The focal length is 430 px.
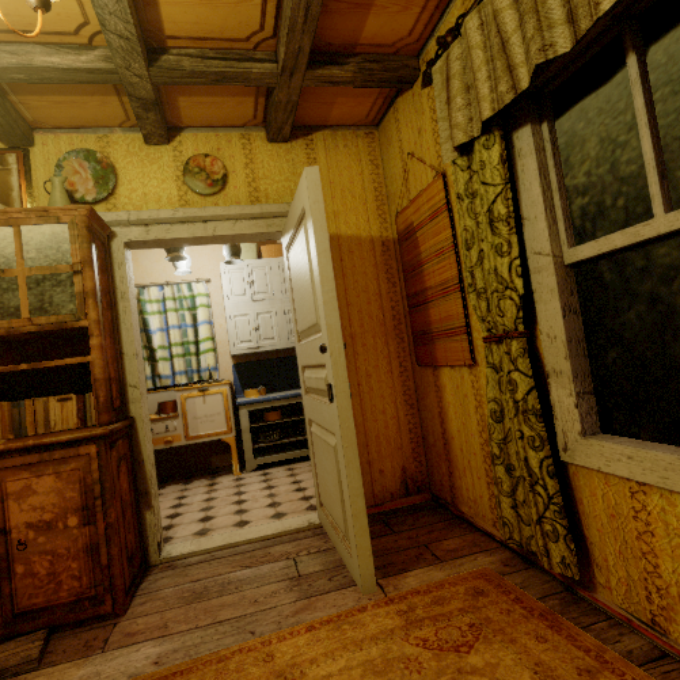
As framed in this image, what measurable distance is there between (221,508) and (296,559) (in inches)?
55.2

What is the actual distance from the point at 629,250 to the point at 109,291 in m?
2.76

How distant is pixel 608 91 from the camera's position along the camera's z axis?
1.57 m

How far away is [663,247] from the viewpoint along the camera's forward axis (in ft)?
4.78

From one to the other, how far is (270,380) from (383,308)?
275 cm

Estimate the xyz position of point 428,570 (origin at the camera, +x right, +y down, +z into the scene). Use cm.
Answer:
(46, 120, 228)

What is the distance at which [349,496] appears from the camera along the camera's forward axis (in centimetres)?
210

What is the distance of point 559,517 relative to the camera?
1.83 metres

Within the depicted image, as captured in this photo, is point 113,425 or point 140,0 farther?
point 113,425

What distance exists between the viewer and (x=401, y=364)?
332 centimetres

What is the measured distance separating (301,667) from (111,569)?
1172 millimetres

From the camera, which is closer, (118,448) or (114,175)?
(118,448)

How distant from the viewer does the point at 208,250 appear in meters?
5.58

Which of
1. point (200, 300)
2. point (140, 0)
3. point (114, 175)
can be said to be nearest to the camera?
point (140, 0)

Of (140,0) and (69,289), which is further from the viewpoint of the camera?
(69,289)

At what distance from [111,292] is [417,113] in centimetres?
228

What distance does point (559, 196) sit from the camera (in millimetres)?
1802

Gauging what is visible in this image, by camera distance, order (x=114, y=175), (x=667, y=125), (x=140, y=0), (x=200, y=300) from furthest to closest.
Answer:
(x=200, y=300) > (x=114, y=175) > (x=140, y=0) > (x=667, y=125)

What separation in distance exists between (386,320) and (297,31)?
1.90 m

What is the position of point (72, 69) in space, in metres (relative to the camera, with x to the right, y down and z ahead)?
(-1.38, -1.40, 2.20)

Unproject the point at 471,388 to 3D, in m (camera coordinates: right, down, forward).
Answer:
(0.76, 0.28, 2.55)

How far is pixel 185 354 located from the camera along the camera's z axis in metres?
5.35

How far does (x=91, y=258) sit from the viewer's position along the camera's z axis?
8.01 ft
